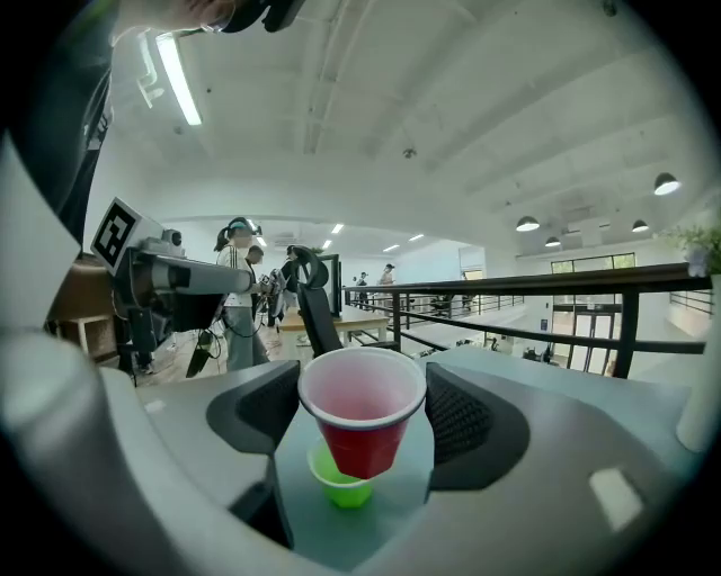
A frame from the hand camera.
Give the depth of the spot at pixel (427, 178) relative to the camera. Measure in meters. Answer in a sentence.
The distance from the camera to the spot at pixel (427, 178) is 3.415 meters.
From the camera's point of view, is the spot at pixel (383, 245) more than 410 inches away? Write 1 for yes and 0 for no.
0
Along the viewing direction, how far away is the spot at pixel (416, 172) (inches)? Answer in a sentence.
The distance between the lens and the spot at pixel (416, 172) is 130.0 inches.
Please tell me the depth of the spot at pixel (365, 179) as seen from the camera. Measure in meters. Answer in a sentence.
From the viewpoint of this photo, the spot at pixel (365, 179) is 2.963 meters away.
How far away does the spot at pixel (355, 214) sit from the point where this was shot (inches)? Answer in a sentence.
From the lens, the spot at pixel (355, 214) is about 116.8 inches away.
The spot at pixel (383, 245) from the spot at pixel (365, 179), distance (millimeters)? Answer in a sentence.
The direct distance between the spot at pixel (383, 245) and the spot at pixel (365, 179) works out to 2928 millimeters.
